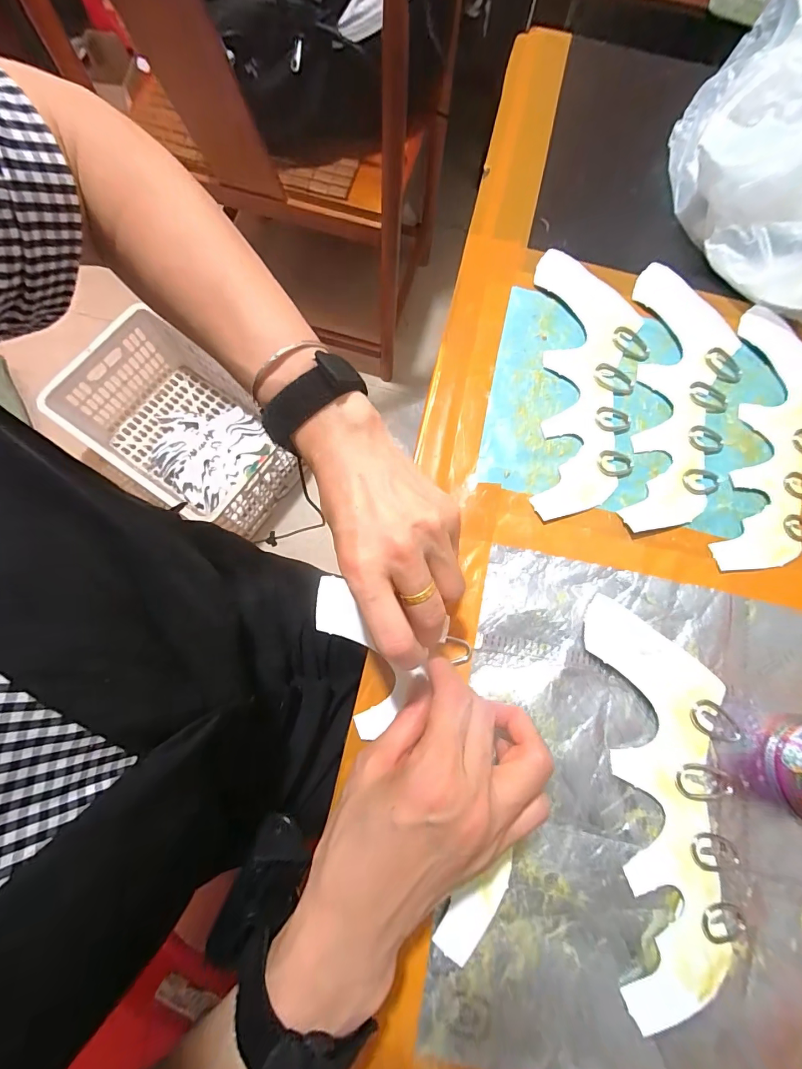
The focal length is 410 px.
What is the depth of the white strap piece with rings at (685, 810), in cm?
25.2
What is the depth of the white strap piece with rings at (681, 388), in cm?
32.1
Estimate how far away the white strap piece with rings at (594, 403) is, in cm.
31.9
